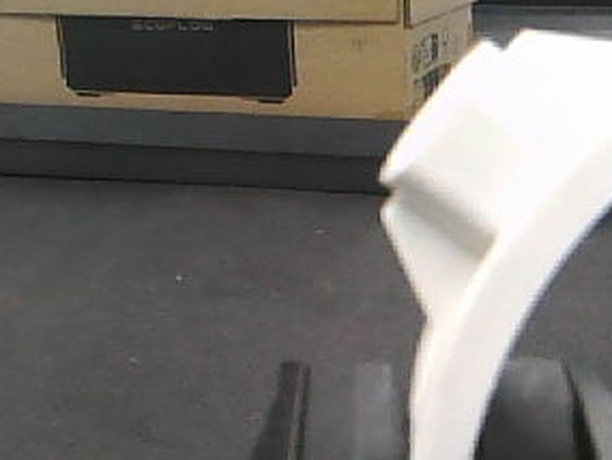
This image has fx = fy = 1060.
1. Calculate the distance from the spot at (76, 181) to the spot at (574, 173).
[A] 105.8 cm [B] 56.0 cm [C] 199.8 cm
[A] 105.8 cm
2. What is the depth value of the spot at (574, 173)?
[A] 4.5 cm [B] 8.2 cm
[B] 8.2 cm
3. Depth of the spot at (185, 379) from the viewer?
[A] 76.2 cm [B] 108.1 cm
[A] 76.2 cm
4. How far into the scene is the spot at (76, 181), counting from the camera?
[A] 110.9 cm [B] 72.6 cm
[A] 110.9 cm
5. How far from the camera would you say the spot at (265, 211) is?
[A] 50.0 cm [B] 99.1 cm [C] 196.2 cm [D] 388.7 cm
[B] 99.1 cm
